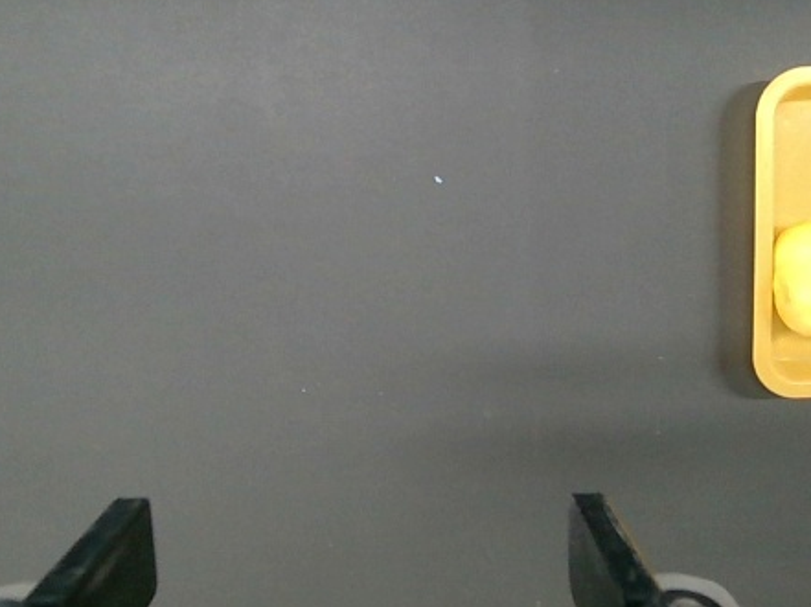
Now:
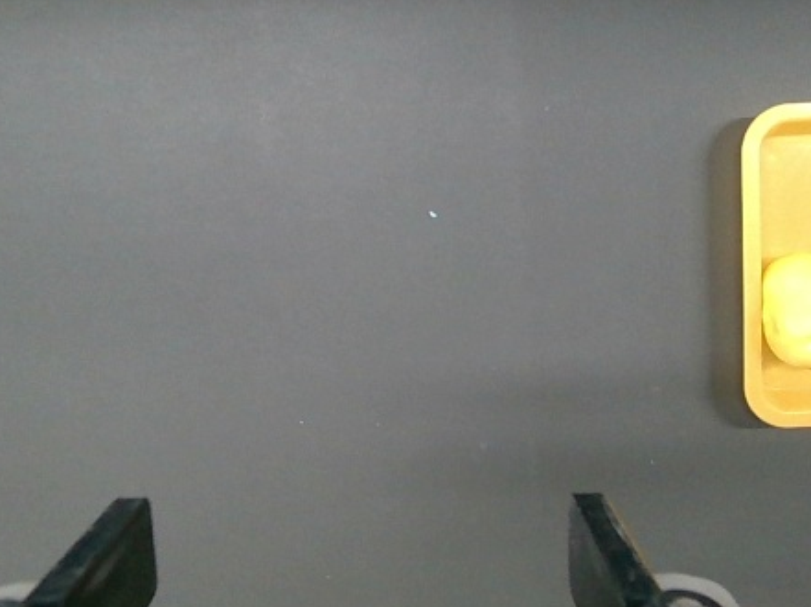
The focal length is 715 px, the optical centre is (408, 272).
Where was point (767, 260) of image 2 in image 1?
[780, 228]
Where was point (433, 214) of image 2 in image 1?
[438, 179]
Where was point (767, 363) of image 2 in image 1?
[777, 333]
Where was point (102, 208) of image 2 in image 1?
[99, 172]
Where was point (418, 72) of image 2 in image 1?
[424, 33]
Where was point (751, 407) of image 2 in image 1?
[759, 378]
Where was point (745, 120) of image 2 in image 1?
[760, 84]
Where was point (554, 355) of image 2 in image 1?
[560, 324]
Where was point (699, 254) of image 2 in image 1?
[710, 222]
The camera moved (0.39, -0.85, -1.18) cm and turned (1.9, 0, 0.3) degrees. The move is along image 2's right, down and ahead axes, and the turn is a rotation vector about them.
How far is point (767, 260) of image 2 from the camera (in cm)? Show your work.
Match in image 1: (780, 228)
Lens distortion: small
Corrected for the turn = (780, 228) rotated by (-1.9, 0, -0.3) degrees = (779, 250)
Disparity in x = 779 − 767 = 12 px
Pixels from centre = 779 − 408 = 371 px
Depth = (focal length × move right − pixels from centre × move ahead) ÷ disparity = (715 × 0.39 − 371 × (-1.18)) ÷ 12 = (278.85 − (-437.78)) ÷ 12 = 716.63 ÷ 12 = 59.7 cm
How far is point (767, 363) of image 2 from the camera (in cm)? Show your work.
Match in image 1: (777, 333)
Lens distortion: small
Corrected for the turn = (777, 333) rotated by (-1.9, 0, -0.3) degrees = (779, 355)
Disparity in x = 779 − 767 = 12 px
Pixels from centre = 779 − 408 = 371 px
Depth = (focal length × move right − pixels from centre × move ahead) ÷ disparity = (715 × 0.39 − 371 × (-1.18)) ÷ 12 = (278.85 − (-437.78)) ÷ 12 = 716.63 ÷ 12 = 59.7 cm
